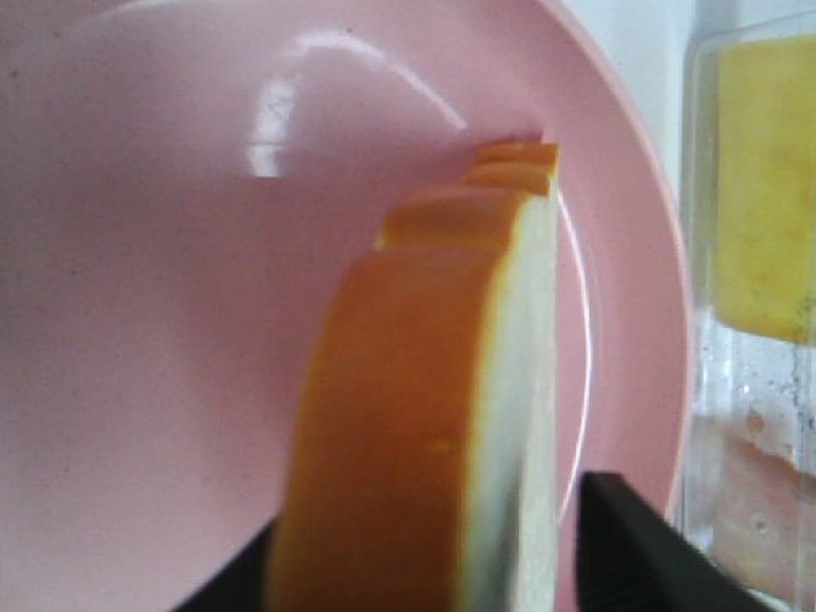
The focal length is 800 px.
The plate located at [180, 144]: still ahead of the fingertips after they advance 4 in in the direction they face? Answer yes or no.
no
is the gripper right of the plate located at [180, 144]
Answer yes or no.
yes
